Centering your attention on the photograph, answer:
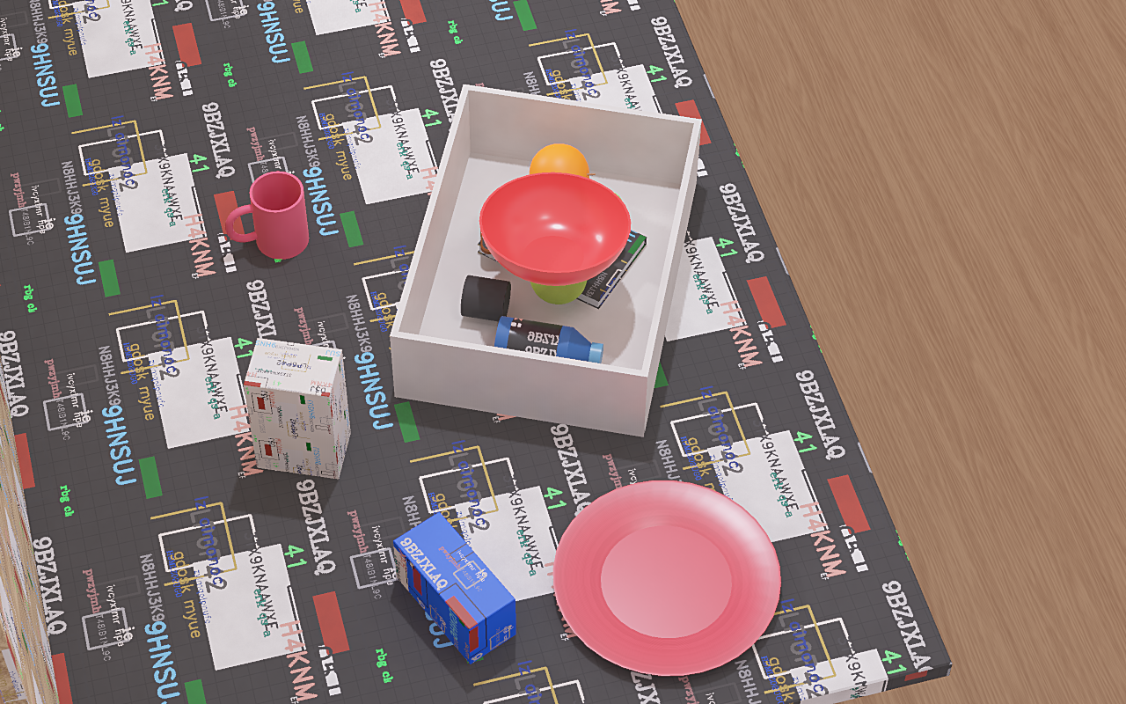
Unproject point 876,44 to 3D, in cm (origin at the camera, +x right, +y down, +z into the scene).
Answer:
(56.5, -55.4, 437.9)

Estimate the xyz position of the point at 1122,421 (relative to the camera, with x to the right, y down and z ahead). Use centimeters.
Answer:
(89.4, 11.0, 388.9)

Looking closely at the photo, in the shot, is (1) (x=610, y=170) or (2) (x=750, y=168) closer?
(1) (x=610, y=170)

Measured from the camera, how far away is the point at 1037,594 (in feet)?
12.123

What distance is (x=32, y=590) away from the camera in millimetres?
2591

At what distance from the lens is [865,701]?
358.2cm

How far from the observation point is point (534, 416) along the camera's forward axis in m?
2.867

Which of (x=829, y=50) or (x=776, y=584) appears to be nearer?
(x=776, y=584)

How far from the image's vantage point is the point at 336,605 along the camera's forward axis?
2717 millimetres

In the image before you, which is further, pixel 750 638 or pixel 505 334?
pixel 505 334

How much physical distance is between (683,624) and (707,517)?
141 millimetres

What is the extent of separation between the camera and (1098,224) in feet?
13.556

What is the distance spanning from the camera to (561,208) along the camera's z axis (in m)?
2.937

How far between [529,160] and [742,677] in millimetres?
782

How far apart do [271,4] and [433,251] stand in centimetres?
52.8

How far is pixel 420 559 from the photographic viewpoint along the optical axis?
2663 mm

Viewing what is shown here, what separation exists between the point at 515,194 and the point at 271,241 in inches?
12.32
